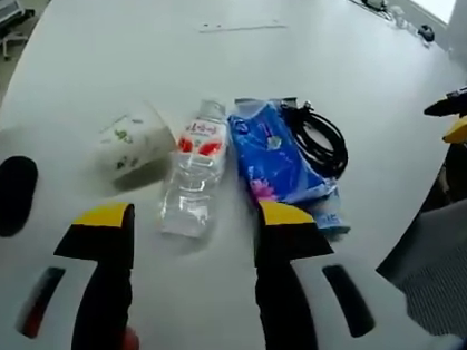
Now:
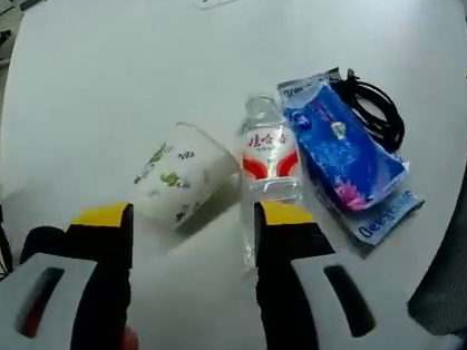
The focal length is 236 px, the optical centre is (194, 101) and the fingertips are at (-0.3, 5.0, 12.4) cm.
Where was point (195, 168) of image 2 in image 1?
[140, 132]
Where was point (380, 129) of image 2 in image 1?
[319, 155]
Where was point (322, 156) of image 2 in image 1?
[252, 159]
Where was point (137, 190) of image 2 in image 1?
[97, 138]
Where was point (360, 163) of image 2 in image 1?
[285, 173]
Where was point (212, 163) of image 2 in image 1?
[153, 131]
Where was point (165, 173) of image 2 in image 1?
[118, 129]
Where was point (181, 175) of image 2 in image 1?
[129, 134]
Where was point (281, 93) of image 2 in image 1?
[237, 105]
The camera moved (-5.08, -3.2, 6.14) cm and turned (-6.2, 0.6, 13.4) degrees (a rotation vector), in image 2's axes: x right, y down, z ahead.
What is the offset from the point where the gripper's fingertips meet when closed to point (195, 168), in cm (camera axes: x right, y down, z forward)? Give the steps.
In image 1: (140, 132)
Lens distortion: small
With the camera's turn undone = (140, 132) rotated by (6.2, -0.6, -13.4) degrees = (144, 118)
Parallax in x = 144 − 195 = -51 px
Pixels from centre = 144 − 194 = -50 px
Depth = (focal length × move right − pixels from centre × move ahead) / parallax = (236 × (-5.08) − (-50) × 6.14) / (-51) = (-1198.88 − (-307)) / (-51) = -891.88 / (-51) = 17.5 cm
Right of the camera ≈ 0.1 cm
Down from the camera ≈ 5.2 cm
Offset = (right, down, depth) − fingertips = (0.1, 5.2, 17.5) − (-0.3, 5.0, 12.4) = (0.4, 0.2, 5.1) cm
Would the fingertips close on that exact spot? no
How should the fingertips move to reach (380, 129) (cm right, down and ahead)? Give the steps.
In image 1: (319, 155)
Lens distortion: too large to triangulate
Depth ≈ 21.2 cm
Right of the camera ≈ 21.9 cm
Down from the camera ≈ 3.4 cm
Offset = (right, down, depth) − fingertips = (21.9, 3.4, 21.2) − (-0.3, 5.0, 12.4) = (22.2, -1.6, 8.8) cm
Would the fingertips close on that exact spot? no
